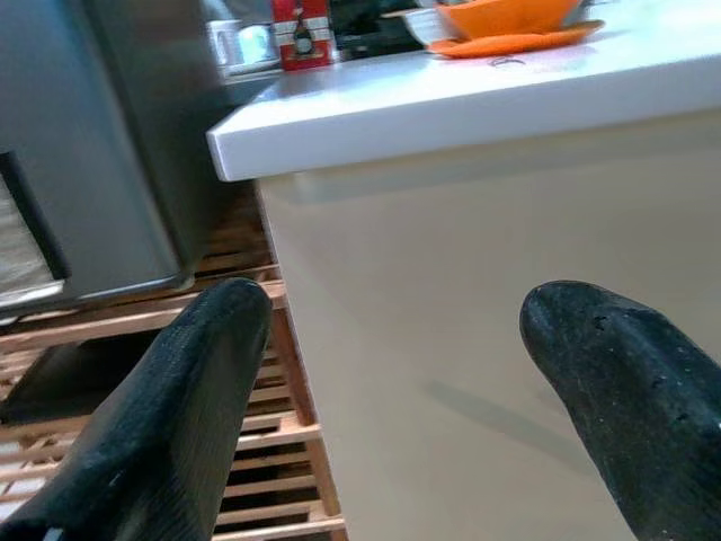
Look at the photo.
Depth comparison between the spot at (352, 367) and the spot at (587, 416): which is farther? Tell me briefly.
The spot at (352, 367) is deeper.

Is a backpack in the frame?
no

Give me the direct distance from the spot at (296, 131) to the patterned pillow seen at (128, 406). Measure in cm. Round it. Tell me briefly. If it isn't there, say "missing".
missing

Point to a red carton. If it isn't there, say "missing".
(303, 33)

